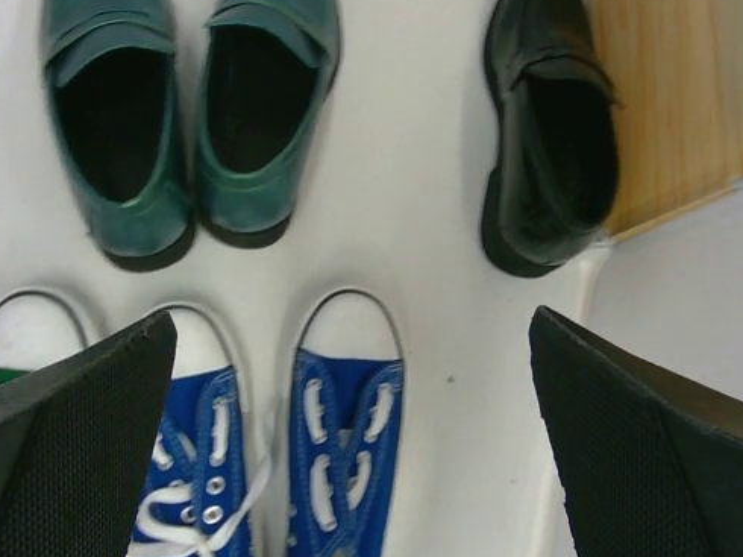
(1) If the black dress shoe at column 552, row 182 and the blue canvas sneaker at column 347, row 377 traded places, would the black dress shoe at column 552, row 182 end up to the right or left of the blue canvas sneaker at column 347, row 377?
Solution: left
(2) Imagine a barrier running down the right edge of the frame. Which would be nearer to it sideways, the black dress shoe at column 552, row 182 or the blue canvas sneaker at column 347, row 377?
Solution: the black dress shoe
